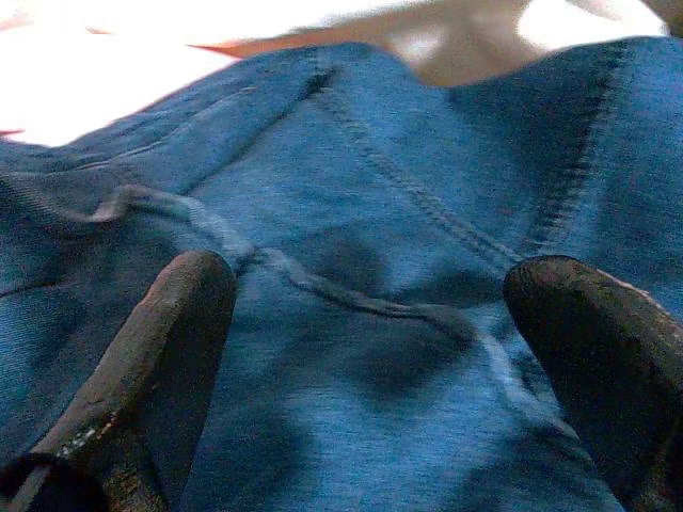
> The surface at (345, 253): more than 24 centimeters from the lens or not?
no
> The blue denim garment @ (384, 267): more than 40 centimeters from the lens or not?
no
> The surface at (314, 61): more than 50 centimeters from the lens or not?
no
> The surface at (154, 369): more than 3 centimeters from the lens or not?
yes
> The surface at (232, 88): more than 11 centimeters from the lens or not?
yes
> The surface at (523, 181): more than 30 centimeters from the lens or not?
no
